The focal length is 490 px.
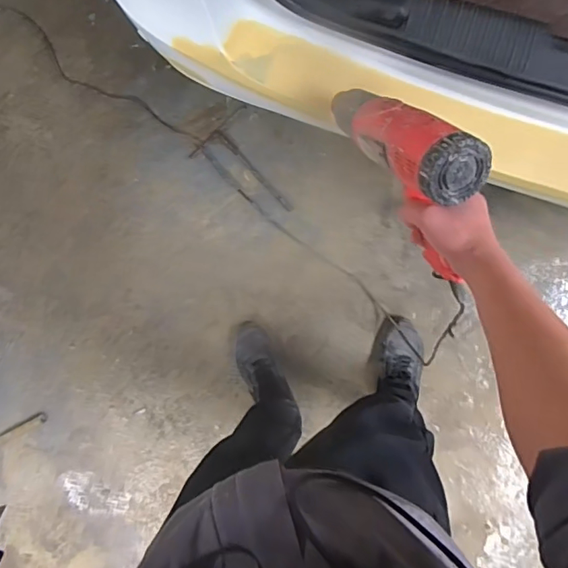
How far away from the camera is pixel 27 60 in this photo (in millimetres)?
1282

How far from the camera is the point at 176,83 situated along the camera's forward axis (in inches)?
49.91

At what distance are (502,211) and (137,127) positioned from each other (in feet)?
3.31

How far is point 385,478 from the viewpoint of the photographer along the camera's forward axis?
1.873ft

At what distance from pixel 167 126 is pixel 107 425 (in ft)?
2.78

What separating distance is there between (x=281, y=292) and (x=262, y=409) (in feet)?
1.05

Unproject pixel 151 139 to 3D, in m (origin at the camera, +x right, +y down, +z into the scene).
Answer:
(-0.359, -0.390, 1.260)

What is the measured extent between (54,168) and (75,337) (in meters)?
0.48

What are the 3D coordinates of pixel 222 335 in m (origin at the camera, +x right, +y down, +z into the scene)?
(-0.172, 0.138, 1.363)

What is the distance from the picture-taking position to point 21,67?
4.227ft

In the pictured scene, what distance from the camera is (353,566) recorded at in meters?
0.37

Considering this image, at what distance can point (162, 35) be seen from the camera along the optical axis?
67.7 cm

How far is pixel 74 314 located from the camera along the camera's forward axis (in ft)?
4.36

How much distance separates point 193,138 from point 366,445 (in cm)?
93.6

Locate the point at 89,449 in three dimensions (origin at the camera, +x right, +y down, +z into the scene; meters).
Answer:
(-0.548, 0.457, 1.392)

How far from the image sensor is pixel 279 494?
0.43 m

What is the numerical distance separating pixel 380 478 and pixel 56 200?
1115mm

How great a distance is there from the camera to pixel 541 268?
52.32 inches
